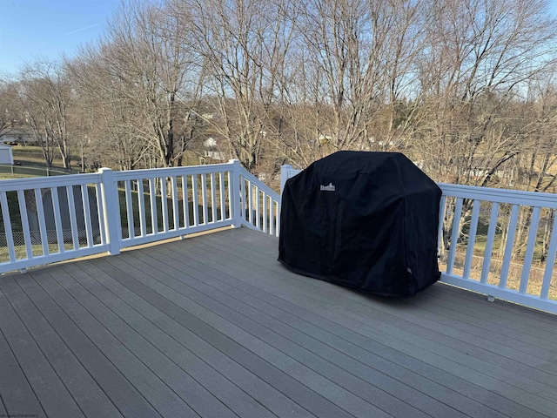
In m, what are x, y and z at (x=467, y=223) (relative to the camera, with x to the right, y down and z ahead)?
(6.56, 0.50, 12.27)

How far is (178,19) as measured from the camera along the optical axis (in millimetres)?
11195

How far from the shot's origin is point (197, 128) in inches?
609

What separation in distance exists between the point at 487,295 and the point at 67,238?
1010 cm

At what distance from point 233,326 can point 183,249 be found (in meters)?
1.69

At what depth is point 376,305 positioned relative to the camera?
99.0 inches

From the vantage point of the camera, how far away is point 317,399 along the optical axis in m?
1.59

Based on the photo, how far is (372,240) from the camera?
2.53 metres

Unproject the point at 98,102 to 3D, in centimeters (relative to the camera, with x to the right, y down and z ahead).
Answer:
(-806, -478, 1586)

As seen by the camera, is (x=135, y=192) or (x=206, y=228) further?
(x=135, y=192)

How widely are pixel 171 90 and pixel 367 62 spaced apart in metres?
7.60

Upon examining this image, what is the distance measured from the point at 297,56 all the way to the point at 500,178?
7.52 m

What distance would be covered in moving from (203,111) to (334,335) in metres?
13.2

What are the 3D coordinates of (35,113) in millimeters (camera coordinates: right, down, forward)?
(-13412, -5254, 19500)

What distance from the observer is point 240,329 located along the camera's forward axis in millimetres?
2176

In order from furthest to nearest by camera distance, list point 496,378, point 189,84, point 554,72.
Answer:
point 189,84
point 554,72
point 496,378

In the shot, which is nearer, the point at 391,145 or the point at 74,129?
the point at 391,145

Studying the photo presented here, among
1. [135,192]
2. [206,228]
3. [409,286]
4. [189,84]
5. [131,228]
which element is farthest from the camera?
[135,192]

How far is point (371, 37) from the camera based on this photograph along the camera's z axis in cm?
948

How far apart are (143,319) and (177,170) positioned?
1889 millimetres

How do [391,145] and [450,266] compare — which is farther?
[391,145]

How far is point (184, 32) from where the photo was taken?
1138cm

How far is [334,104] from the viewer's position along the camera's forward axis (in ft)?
34.1
